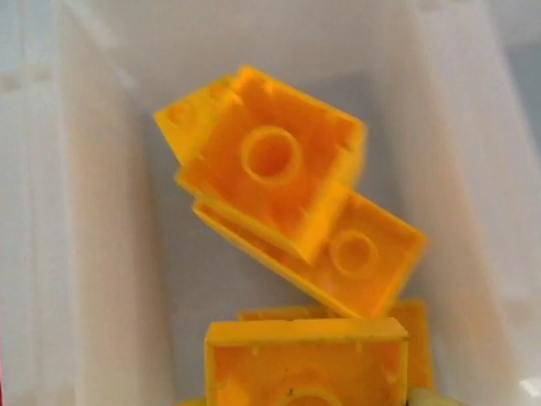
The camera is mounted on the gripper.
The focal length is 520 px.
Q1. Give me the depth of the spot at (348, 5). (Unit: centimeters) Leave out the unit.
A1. 17.8

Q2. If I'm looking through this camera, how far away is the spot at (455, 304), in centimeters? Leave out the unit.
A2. 15.2

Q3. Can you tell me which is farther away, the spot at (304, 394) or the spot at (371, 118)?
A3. spot at (371, 118)

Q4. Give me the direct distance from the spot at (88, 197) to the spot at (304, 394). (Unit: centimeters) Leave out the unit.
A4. 10.0

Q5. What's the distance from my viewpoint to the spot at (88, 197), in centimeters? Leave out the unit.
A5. 15.2

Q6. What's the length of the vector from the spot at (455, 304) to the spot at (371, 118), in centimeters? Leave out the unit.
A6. 9.3

